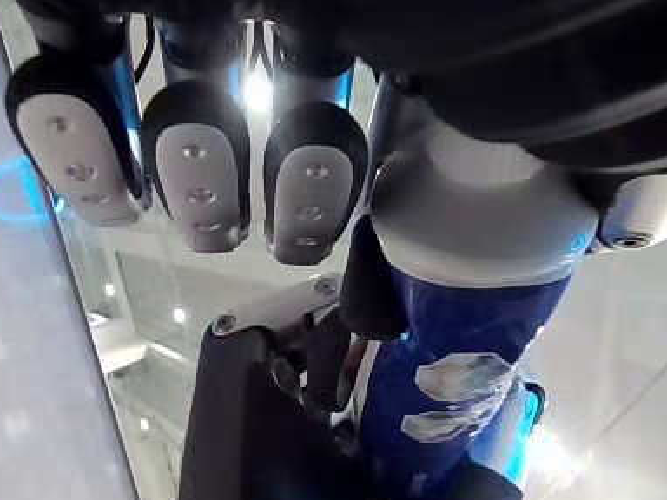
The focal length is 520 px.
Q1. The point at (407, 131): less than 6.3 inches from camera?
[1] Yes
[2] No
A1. [1] Yes

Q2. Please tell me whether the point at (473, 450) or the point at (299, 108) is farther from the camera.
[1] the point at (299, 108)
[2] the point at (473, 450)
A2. [2] the point at (473, 450)

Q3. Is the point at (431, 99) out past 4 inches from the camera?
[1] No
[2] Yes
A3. [1] No

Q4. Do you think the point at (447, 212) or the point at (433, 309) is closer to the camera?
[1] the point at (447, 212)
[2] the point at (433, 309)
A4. [1] the point at (447, 212)

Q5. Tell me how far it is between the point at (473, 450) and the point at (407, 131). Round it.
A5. 5 inches

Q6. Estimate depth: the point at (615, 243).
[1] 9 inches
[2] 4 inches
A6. [2] 4 inches

